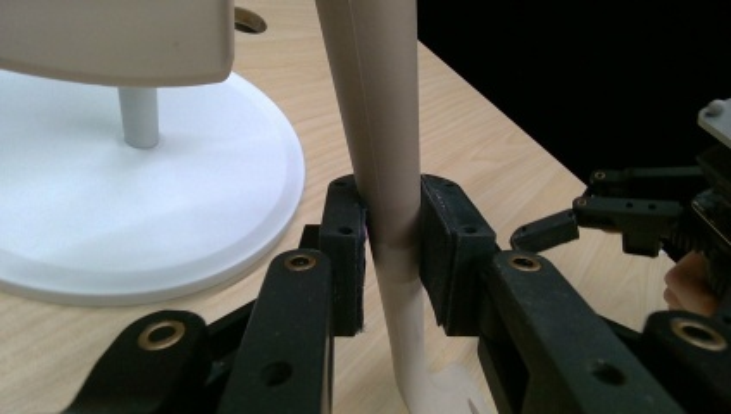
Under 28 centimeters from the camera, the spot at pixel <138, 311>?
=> yes
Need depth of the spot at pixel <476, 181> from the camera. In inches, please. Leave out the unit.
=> 14.7
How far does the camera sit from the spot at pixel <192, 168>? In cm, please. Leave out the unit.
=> 23.5
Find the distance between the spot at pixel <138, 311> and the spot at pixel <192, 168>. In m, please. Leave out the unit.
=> 0.092
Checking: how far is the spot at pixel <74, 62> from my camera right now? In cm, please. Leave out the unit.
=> 13.3
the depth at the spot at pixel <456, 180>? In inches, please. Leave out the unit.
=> 14.2
